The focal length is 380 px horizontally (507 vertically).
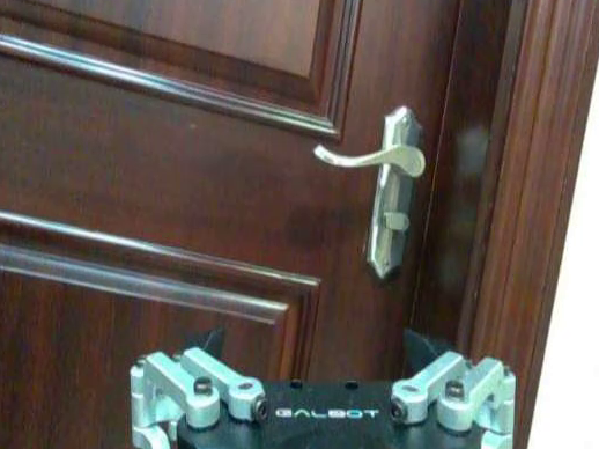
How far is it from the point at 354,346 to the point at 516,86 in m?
0.261

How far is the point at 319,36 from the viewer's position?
41.0 cm

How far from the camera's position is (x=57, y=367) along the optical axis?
40.3 cm

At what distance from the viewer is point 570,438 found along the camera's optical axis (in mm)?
375

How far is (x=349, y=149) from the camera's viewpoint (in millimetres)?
421

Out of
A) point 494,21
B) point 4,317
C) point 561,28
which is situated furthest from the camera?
point 4,317

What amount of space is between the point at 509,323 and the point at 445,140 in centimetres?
15.9

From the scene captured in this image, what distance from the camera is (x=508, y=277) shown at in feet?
1.099

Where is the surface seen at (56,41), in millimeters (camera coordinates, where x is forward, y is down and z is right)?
(377, -141, -250)

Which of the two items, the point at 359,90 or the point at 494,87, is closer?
the point at 494,87

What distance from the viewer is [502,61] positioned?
34.6 centimetres

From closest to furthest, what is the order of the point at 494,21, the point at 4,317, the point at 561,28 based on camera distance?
the point at 561,28 → the point at 494,21 → the point at 4,317

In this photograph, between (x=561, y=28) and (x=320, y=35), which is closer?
(x=561, y=28)

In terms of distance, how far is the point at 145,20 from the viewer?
0.386m

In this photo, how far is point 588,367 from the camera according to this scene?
1.219 feet

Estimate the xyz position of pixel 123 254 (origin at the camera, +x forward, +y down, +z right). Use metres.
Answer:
(0.402, 0.024, -0.190)

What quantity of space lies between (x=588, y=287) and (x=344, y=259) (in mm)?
240

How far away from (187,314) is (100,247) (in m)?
0.108

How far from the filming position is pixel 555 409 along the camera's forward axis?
37.1 centimetres

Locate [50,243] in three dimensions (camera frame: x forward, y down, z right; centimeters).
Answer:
(39.2, 1.5, -26.4)

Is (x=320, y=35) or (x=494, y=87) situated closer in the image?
(x=494, y=87)

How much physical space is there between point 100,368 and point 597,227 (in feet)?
1.711

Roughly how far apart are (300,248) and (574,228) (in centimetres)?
27.1
